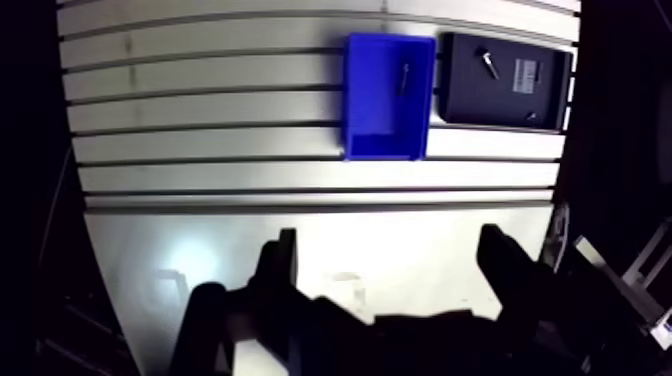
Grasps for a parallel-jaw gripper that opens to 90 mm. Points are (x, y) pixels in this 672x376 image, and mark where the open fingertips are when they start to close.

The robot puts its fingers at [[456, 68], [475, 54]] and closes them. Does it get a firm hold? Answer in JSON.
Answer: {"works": false, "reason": "finger_hits_object"}

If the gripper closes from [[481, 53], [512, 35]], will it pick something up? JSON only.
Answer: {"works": false, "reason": "finger_hits_object"}

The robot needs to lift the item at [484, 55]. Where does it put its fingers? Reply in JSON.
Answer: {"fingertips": [[479, 71], [498, 58]]}

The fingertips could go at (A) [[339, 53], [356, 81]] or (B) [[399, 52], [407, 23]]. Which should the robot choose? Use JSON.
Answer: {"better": "B", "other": "slips"}

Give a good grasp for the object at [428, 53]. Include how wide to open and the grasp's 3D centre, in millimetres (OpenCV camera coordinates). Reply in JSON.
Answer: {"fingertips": [[335, 67], [360, 82]], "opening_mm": 36, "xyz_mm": [32, -141, 448]}

